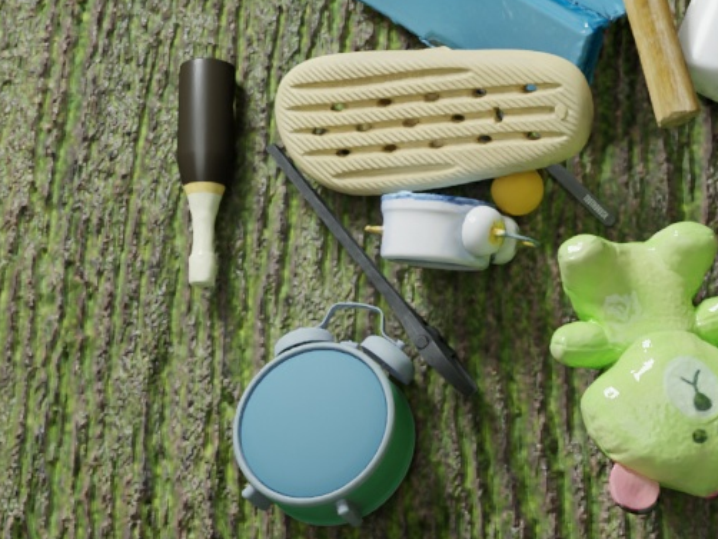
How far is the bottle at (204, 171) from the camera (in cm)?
105.5
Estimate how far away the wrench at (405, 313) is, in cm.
100.3
